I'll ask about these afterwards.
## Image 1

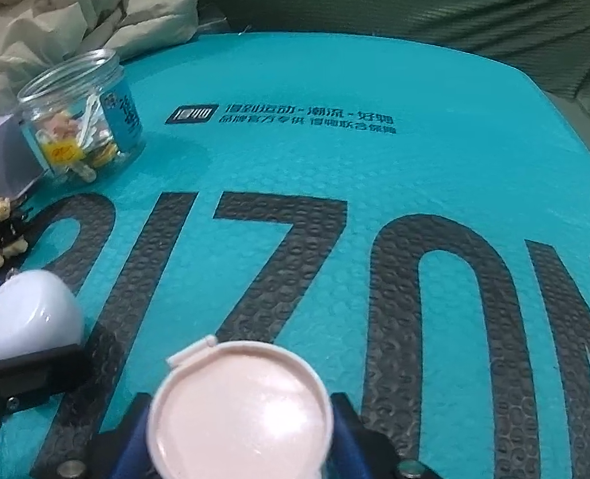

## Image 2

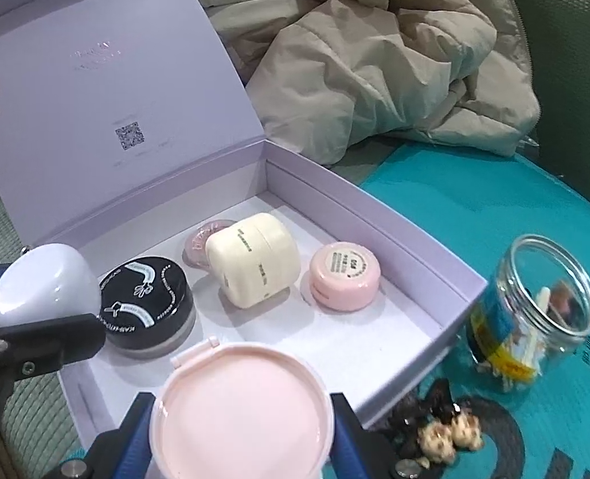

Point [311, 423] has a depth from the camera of 4 inches.
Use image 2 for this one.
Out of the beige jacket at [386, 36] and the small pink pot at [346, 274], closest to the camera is the small pink pot.
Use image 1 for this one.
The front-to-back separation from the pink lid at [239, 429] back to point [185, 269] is 3 inches.
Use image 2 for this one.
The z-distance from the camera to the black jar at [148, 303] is 8 inches.
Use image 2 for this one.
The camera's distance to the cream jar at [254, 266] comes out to 8 inches.
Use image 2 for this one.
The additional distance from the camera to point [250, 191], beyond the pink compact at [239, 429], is 10 inches.
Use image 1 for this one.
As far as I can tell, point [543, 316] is 6 inches from the camera.
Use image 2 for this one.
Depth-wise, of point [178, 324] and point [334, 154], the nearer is point [178, 324].
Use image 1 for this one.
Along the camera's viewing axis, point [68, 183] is 9 inches out.
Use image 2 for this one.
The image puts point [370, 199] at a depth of 10 inches.
